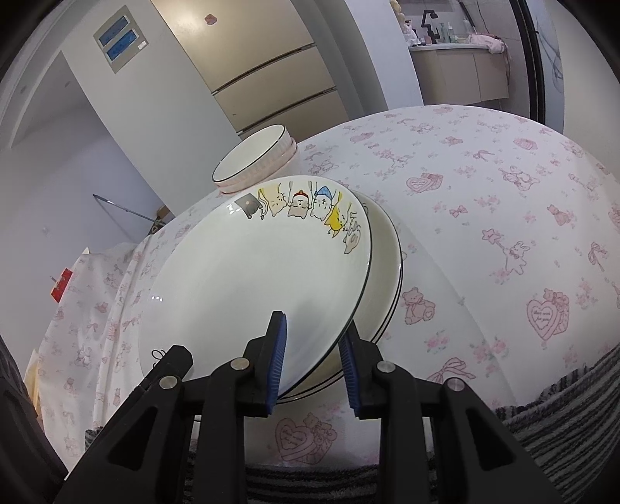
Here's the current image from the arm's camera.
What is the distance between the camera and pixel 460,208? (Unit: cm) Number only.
19.1

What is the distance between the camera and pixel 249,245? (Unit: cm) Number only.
21.5

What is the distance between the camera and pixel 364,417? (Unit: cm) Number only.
6.5

